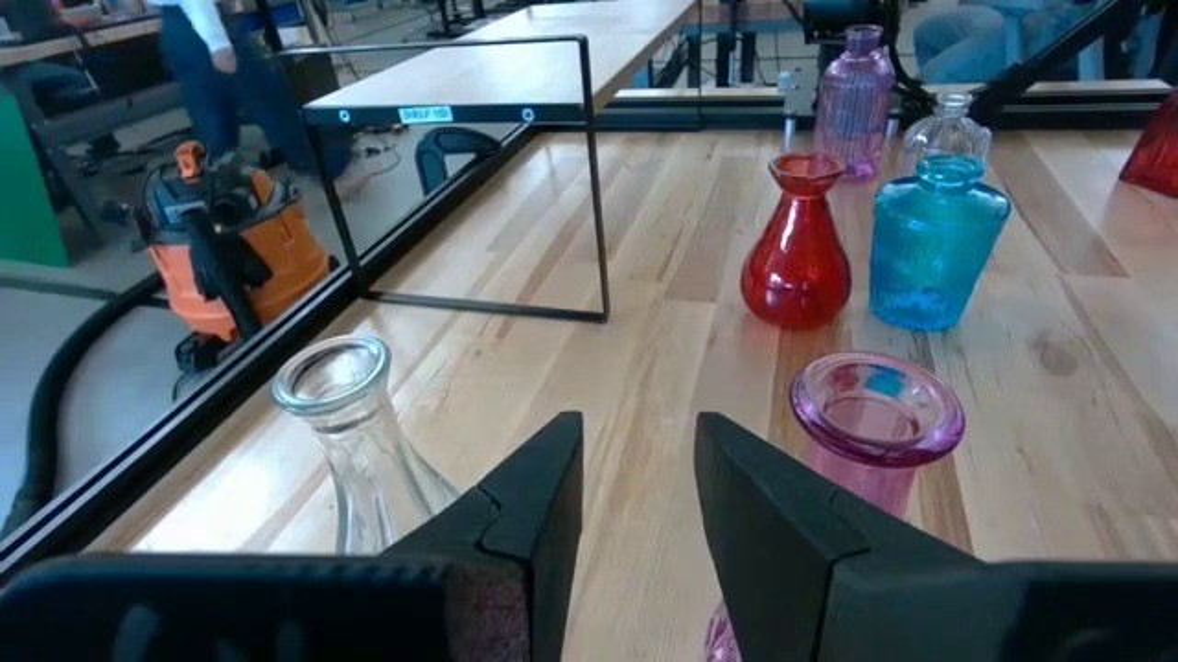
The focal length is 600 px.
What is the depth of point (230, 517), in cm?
30.4
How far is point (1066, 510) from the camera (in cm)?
26.1
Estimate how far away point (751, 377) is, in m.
0.353
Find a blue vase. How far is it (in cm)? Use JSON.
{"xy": [943, 212], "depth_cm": 33.1}
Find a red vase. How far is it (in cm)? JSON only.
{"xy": [796, 276], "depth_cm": 36.5}
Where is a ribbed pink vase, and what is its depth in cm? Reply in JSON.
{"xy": [856, 76], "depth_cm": 52.1}
